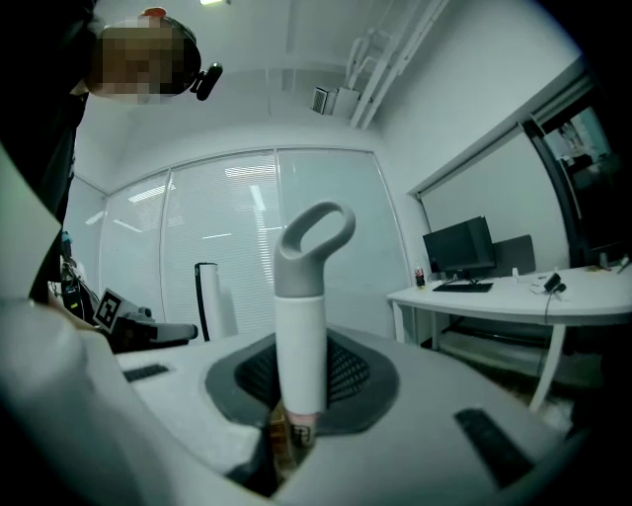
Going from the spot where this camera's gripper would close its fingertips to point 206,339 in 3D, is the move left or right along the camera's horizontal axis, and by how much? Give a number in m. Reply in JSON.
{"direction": "left", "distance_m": 0.620}

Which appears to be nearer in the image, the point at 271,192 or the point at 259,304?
the point at 259,304

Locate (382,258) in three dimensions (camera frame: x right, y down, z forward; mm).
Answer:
(651, 51, 1302)

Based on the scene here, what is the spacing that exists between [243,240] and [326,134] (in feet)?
4.774

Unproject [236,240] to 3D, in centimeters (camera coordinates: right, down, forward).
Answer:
(-60.8, -9.9, 112.4)

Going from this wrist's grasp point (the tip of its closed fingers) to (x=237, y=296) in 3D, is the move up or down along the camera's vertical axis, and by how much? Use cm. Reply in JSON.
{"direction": "down", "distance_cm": 29.0}

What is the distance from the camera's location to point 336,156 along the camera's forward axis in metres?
1.401

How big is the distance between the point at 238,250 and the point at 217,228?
10.54 inches

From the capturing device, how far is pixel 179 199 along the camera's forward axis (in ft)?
3.542

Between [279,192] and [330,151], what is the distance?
73.8 cm

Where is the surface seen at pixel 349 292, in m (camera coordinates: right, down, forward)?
(0.309, 0.329, 1.209)

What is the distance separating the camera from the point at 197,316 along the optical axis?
97.7 cm

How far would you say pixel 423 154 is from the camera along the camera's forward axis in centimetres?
110.8

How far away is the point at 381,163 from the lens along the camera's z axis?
4.833 feet

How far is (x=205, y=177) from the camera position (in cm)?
115.3

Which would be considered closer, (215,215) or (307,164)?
(215,215)

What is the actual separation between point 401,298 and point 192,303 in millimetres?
1673

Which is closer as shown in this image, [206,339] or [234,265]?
[206,339]

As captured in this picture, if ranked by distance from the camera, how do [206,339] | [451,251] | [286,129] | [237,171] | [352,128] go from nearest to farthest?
[206,339] → [451,251] → [237,171] → [286,129] → [352,128]

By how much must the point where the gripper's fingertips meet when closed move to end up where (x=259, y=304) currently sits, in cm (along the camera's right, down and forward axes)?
(-40.2, 34.9, 97.8)

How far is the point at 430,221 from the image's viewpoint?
4.446ft

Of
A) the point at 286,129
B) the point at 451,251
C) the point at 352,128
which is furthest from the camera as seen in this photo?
the point at 352,128

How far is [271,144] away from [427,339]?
2585 millimetres

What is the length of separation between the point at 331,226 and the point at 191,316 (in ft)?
4.617

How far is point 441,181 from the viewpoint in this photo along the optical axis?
110.9 cm

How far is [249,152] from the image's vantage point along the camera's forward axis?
4.109 feet

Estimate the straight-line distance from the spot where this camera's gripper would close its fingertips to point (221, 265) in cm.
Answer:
120.4
